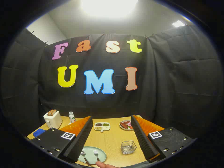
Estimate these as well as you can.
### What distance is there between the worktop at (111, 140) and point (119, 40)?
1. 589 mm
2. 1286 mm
2. 1286 mm

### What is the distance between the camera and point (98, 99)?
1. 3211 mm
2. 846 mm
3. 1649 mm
2. 846 mm

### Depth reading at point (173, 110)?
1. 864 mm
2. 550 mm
2. 550 mm

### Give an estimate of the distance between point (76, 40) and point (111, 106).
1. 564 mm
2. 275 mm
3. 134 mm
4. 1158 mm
4. 1158 mm

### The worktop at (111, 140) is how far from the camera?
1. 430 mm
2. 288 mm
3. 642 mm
1. 430 mm

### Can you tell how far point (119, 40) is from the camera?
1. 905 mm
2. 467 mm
1. 905 mm

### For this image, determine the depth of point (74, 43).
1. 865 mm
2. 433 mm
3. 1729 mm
1. 865 mm

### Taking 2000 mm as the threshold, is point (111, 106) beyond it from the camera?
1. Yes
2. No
2. No

